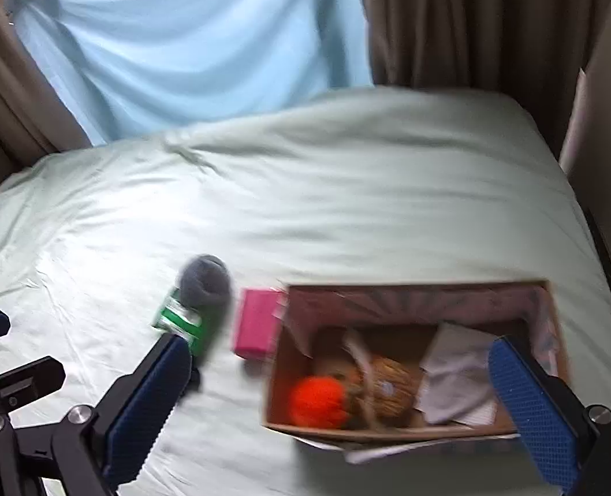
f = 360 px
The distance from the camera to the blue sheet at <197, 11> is 0.823 meters.
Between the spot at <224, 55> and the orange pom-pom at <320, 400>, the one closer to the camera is the orange pom-pom at <320, 400>.
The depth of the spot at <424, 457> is 0.338 meters.
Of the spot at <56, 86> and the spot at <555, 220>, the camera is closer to the spot at <555, 220>.
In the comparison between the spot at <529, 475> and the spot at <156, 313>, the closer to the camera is the spot at <529, 475>.
